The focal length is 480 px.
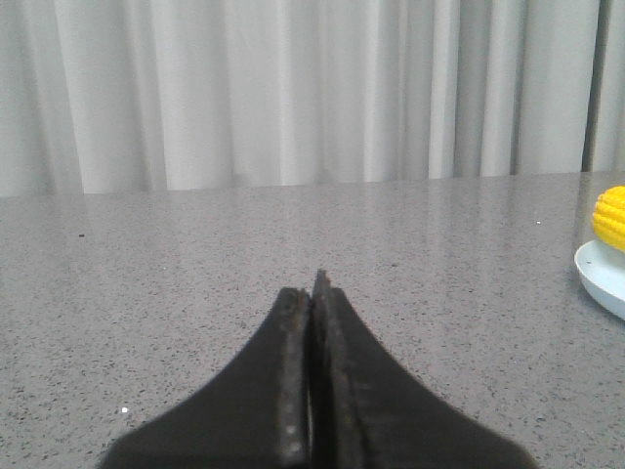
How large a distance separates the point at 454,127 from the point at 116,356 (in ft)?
2.011

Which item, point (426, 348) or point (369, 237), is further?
point (369, 237)

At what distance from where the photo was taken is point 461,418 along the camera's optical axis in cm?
6.6

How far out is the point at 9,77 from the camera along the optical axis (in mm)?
708

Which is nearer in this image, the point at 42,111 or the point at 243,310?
the point at 243,310

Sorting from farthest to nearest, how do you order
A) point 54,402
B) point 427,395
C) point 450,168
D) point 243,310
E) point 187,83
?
point 450,168 → point 187,83 → point 243,310 → point 54,402 → point 427,395

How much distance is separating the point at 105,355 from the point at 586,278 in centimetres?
33.6

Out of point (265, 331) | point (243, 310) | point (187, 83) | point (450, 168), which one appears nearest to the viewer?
point (265, 331)

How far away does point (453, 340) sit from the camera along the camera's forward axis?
313 millimetres

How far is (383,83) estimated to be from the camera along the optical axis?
720 mm

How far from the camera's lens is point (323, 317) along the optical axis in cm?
10.3

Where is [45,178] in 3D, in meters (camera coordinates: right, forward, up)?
(-0.427, 0.770, 0.055)

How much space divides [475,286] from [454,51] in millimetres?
450

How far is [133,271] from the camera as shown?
0.449 meters

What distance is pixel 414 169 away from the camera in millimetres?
775

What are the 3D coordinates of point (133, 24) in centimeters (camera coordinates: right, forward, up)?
(-26.3, 70.6, 27.5)

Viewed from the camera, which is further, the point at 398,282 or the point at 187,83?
the point at 187,83

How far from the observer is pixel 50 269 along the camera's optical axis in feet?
1.519

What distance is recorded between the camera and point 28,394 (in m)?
0.277

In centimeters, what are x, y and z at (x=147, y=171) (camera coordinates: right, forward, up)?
(-26.5, 77.0, 6.6)

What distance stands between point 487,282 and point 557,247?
0.116 meters

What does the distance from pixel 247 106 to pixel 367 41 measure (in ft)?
0.668

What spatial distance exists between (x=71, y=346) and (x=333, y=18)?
57.2 cm
